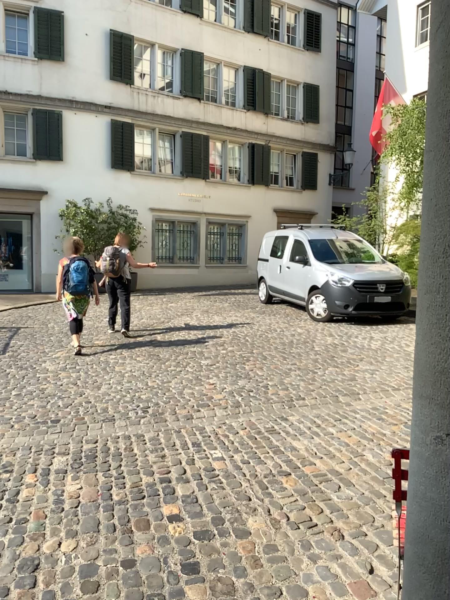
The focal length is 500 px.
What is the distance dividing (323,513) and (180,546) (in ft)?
2.59

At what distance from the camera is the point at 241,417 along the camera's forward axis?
4.27m

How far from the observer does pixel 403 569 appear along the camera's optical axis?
1.22 m

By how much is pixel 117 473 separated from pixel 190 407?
4.37 feet

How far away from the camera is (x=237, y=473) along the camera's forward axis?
3.23 m

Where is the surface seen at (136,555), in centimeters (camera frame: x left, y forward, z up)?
(42, 237, -121)

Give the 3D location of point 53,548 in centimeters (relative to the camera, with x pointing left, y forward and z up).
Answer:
(84, 244, -122)

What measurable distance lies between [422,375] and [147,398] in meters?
3.85

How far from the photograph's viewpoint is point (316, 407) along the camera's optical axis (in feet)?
14.6

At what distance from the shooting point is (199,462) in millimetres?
3420

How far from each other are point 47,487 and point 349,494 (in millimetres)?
1811

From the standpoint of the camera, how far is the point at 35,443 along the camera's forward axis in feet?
12.2

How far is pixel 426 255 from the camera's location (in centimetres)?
113

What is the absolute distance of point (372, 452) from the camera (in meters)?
3.49

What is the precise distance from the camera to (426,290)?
3.72 feet

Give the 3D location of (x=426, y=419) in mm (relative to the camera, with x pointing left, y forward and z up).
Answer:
(-456, 1141, -276)
